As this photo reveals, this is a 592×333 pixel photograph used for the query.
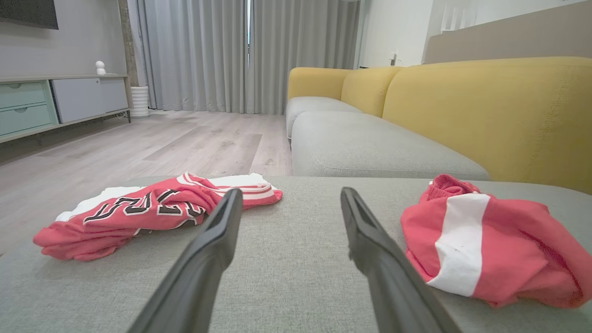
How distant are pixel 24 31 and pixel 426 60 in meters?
3.04

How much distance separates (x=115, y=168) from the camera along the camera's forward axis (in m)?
1.47

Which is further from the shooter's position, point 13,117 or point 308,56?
point 308,56

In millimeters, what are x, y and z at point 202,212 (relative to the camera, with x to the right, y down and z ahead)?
(-116, 57, 303)

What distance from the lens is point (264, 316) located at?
7.99 inches

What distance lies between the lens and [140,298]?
211 mm

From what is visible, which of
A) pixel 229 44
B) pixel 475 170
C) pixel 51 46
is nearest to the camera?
pixel 475 170

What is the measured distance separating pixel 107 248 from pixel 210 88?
3783mm

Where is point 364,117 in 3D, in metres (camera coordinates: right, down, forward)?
(0.387, -0.279, 1.426)

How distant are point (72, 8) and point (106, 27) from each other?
47.7 centimetres

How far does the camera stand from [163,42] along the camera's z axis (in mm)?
3428

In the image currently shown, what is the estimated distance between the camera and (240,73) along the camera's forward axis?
363.2cm

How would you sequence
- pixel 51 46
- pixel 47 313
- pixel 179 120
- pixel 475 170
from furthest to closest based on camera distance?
pixel 179 120
pixel 51 46
pixel 475 170
pixel 47 313

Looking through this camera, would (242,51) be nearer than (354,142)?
No

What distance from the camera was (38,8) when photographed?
1.78m

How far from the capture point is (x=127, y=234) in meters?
0.26

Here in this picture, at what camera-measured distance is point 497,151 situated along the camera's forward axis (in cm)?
77.9

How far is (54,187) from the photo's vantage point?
3.876ft

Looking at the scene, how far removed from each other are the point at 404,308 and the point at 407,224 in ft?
0.82

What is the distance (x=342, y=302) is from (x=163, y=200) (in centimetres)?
21.9

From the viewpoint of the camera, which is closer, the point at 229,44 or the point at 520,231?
the point at 520,231

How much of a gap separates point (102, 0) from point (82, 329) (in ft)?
11.95

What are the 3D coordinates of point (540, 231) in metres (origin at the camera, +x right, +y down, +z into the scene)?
(0.220, 0.059, 0.217)
